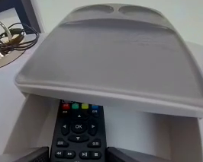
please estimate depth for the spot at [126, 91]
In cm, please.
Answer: 8.8 cm
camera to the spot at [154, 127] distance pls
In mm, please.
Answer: 136 mm
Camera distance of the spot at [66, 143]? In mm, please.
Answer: 95 mm
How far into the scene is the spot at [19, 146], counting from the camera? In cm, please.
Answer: 8.8 cm
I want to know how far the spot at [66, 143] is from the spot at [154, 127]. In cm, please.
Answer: 10.8 cm
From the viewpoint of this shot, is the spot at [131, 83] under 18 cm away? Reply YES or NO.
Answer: YES
